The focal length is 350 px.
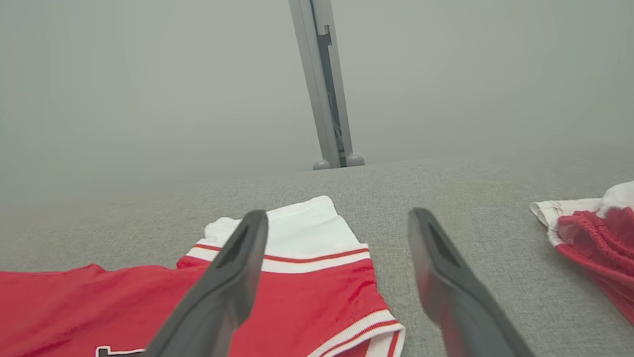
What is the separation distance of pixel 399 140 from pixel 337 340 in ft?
1.906

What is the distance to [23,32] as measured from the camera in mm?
712

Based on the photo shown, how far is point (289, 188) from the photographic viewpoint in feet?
1.386

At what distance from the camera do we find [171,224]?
1.295 ft

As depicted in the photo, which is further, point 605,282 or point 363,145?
point 363,145

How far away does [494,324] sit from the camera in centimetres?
6.7

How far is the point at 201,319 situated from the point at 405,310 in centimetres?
19.4

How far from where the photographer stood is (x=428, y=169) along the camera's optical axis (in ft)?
1.338

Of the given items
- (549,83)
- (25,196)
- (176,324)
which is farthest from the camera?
(25,196)

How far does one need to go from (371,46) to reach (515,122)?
0.325 meters

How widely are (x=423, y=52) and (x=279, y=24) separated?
0.271 meters

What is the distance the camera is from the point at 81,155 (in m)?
0.842

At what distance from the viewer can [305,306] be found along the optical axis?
0.243 metres

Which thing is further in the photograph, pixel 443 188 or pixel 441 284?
pixel 443 188

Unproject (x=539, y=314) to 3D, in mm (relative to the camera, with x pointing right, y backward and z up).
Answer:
(144, -214, -88)

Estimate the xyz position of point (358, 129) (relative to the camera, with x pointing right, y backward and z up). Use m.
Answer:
(0.088, -0.739, 0.104)

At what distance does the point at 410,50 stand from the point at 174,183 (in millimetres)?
605

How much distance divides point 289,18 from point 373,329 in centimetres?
58.7

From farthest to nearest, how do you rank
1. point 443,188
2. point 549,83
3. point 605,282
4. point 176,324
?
point 549,83 > point 443,188 > point 605,282 > point 176,324

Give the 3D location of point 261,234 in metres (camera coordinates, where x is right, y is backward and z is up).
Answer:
(-0.016, -0.097, -0.016)

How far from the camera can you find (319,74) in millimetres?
689

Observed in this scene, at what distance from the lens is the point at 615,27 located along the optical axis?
22.29 inches

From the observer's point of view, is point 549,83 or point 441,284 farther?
point 549,83
